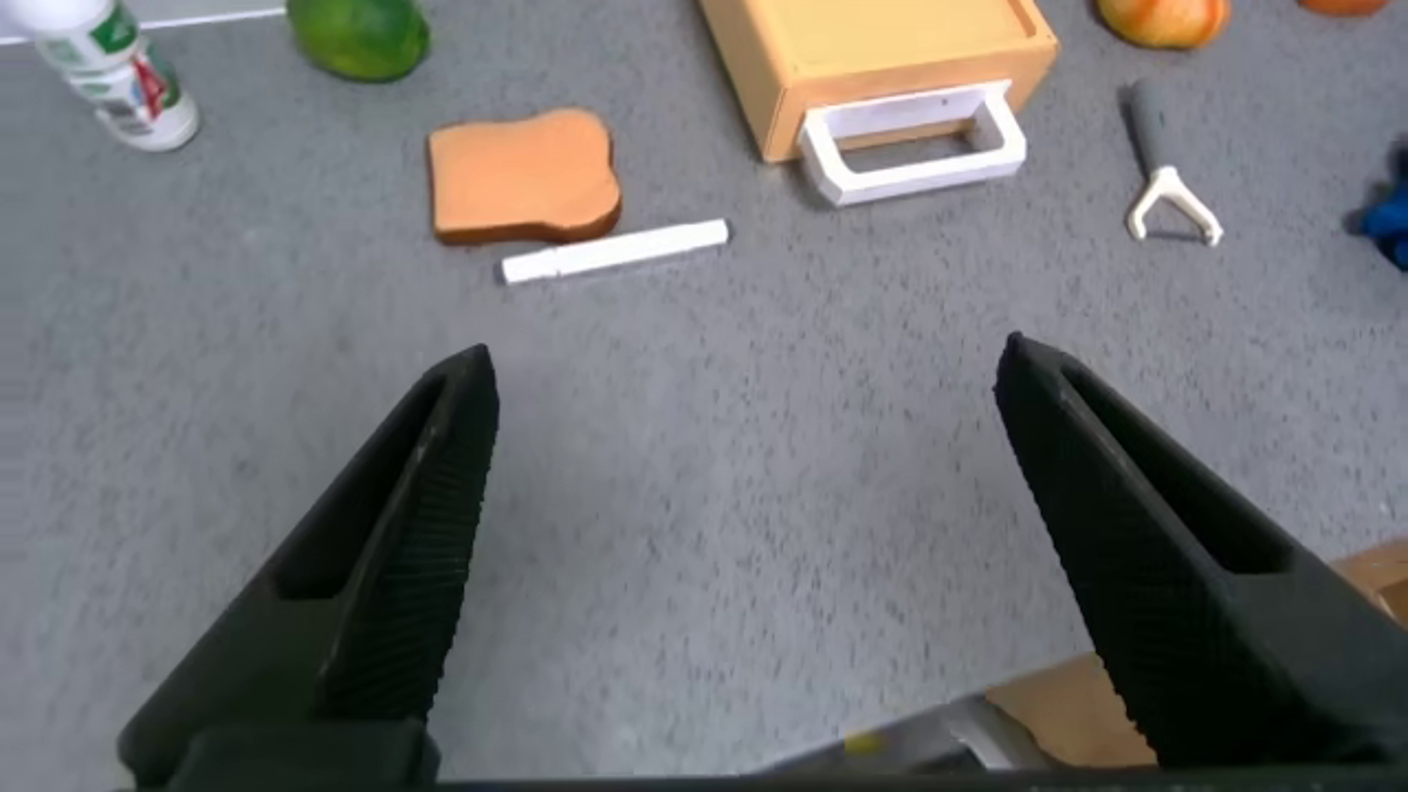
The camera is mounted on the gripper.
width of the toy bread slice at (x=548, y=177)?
0.111 meters

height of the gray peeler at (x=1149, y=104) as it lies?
0.015 meters

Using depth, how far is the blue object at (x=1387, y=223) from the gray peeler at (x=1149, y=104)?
0.182 meters

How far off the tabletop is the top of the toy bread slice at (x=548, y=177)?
0.023 meters

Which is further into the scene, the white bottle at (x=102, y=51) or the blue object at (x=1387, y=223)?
the blue object

